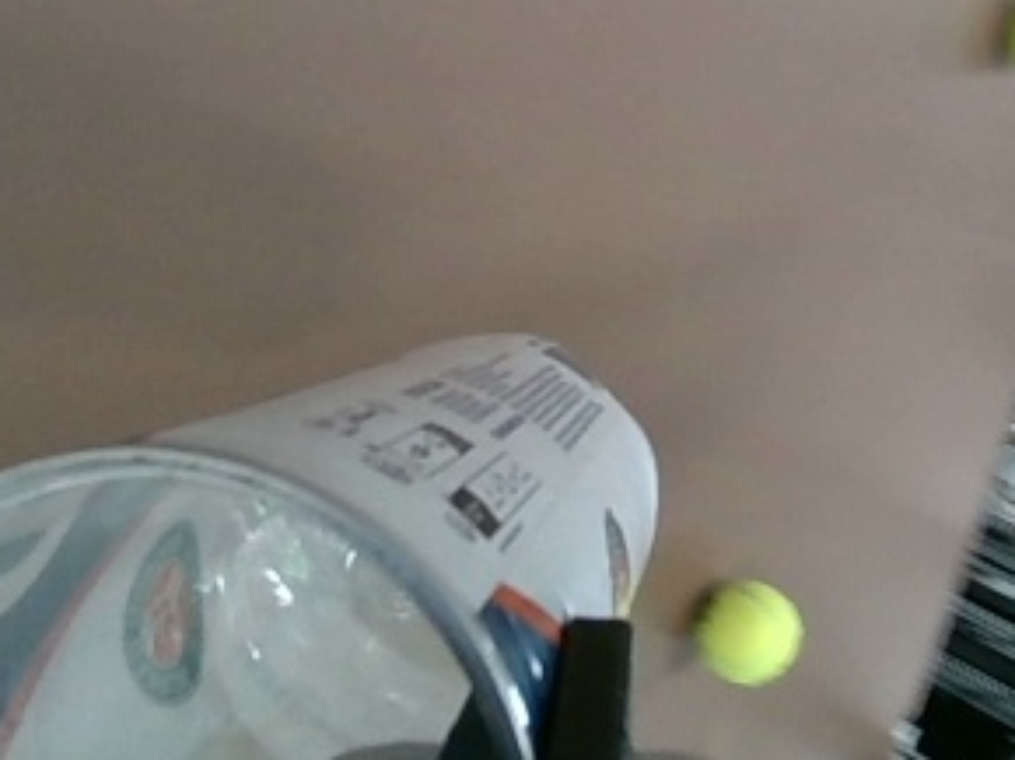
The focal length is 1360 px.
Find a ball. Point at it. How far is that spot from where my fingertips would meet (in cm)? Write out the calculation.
Where the fingertips would meet: pixel (555, 749), depth ≈ 16.4 cm
Ball: pixel (750, 625), depth ≈ 90.4 cm
Forward = object depth - fingertip depth = 90.4 - 16.4 = 74.0 cm
Right of the fingertips ≈ 8.3 cm
Down from the fingertips ≈ 19.7 cm
Straight-line distance = √(forward² + right² + down²) = √(74.0² + 8.3² + 19.7²) = 77.0 cm
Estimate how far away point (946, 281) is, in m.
1.13
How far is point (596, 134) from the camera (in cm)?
63.6
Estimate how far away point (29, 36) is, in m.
0.38
